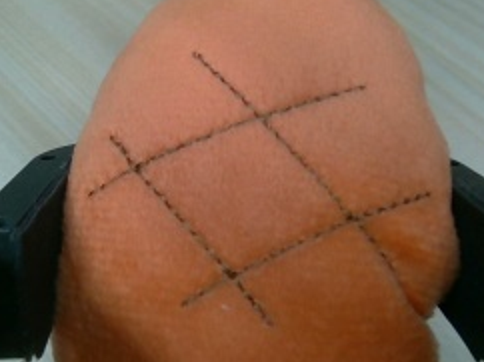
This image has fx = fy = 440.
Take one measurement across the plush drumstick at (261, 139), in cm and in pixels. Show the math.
Physical size ~ 6.2 cm
Opposite edges: (81, 139), (443, 139)
Size in the image = 443 - 81 = 362 px
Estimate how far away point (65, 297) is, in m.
0.074
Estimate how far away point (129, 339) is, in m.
0.065
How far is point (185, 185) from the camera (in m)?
0.067
